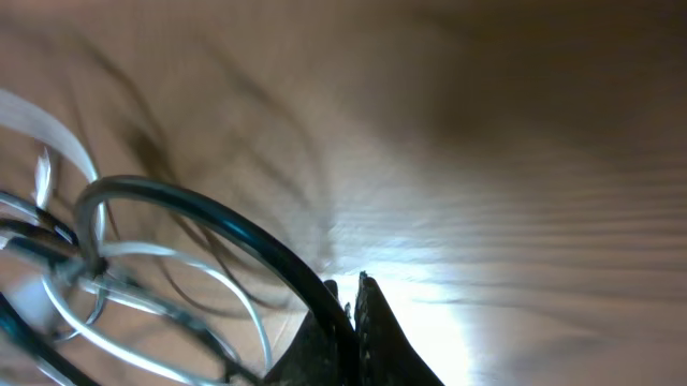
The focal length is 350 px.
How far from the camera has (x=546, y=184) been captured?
138 millimetres

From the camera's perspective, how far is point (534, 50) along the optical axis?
0.13 m

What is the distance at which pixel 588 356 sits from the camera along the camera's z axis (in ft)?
0.48

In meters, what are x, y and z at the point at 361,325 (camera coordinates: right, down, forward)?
(0.005, 0.029, 0.076)

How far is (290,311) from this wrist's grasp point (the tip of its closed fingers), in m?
0.09

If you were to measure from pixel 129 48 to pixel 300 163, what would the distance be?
0.354ft

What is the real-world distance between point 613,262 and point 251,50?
17.7 cm

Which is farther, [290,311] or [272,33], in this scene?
[290,311]

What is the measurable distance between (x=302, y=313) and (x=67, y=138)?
167 mm

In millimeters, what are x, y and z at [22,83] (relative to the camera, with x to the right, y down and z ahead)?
(-183, -62, 199)

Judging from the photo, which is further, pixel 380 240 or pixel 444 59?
pixel 380 240

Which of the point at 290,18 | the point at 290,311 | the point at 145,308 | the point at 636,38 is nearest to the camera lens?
the point at 636,38

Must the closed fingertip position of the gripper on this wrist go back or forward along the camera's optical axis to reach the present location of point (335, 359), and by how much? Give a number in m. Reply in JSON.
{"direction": "back", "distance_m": 0.031}

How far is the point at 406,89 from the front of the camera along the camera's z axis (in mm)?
145

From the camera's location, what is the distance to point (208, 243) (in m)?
0.18

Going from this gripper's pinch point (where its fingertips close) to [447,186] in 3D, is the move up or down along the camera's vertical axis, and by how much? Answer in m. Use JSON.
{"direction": "up", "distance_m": 0.037}

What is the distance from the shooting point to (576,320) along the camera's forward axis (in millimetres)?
144

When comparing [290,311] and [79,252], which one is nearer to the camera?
[290,311]

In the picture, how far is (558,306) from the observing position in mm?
145

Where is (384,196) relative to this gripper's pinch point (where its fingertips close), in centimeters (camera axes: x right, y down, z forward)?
(2.0, -3.2, 6.1)

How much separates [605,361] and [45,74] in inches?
12.29

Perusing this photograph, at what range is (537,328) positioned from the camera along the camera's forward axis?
0.15 metres

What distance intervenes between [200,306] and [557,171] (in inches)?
7.42

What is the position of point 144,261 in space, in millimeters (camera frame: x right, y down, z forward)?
(-112, 40, 199)

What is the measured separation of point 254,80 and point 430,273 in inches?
4.72

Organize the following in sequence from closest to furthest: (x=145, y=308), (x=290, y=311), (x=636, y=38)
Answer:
(x=636, y=38) < (x=290, y=311) < (x=145, y=308)

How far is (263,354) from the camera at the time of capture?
0.621 ft
